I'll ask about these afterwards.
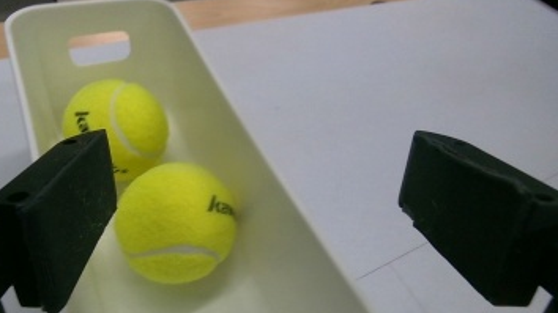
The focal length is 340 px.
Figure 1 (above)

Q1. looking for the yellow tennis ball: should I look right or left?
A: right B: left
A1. B: left

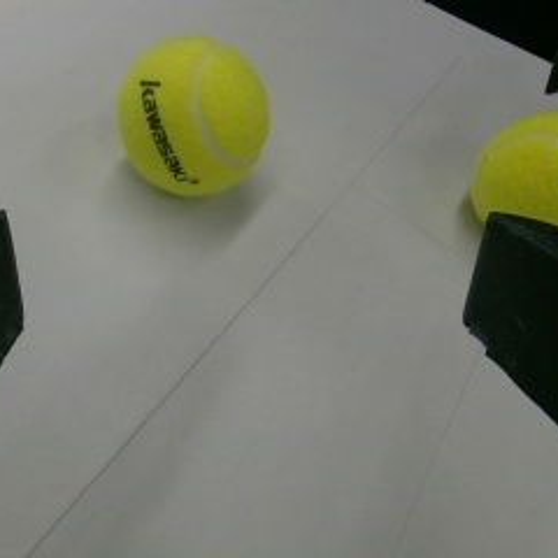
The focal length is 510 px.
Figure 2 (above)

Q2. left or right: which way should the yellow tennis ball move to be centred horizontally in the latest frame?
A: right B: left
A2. A: right

